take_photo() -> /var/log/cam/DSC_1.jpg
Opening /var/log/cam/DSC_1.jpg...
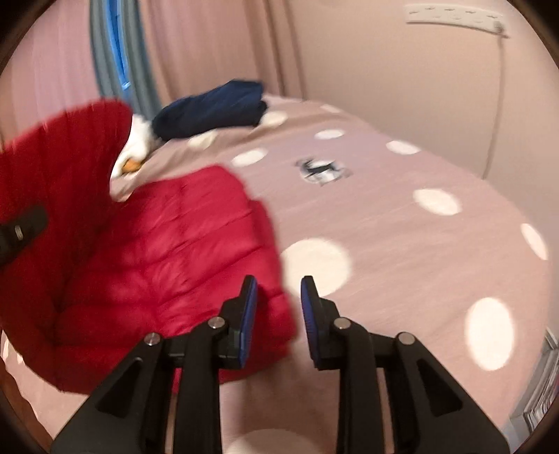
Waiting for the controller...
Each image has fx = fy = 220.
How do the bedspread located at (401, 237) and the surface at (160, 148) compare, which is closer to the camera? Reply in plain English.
Looks like the bedspread located at (401, 237).
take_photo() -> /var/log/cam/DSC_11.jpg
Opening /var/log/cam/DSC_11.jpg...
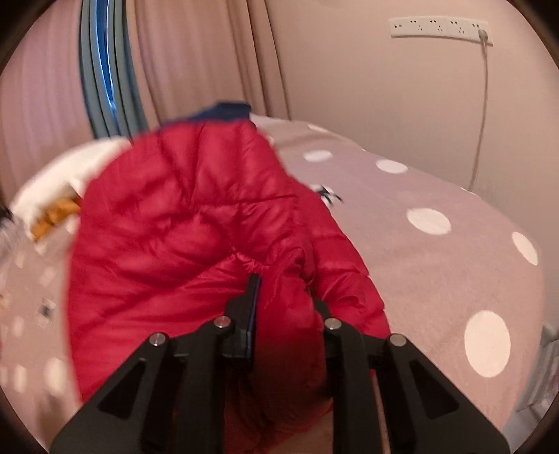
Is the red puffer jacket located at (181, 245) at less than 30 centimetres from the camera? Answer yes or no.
Yes
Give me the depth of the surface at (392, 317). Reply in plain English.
Somewhere near 16.2 centimetres.
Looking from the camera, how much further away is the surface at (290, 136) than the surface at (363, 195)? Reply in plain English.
Roughly 23.8 centimetres farther from the camera.
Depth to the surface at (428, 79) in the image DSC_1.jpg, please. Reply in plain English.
I'd estimate 48.9 centimetres.
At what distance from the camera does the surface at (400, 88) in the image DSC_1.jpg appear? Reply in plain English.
Close to 64.1 centimetres.
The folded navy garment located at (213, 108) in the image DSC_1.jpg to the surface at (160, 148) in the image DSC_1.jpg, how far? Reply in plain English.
The distance is about 17.6 centimetres.
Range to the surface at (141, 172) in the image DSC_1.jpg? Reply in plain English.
It's about 44.3 centimetres away.
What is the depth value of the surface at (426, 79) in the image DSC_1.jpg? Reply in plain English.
It's roughly 49.9 centimetres from the lens.
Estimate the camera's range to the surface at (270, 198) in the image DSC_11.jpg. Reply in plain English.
I'd estimate 14.1 centimetres.
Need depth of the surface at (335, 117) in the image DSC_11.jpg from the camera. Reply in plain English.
Close to 102.1 centimetres.
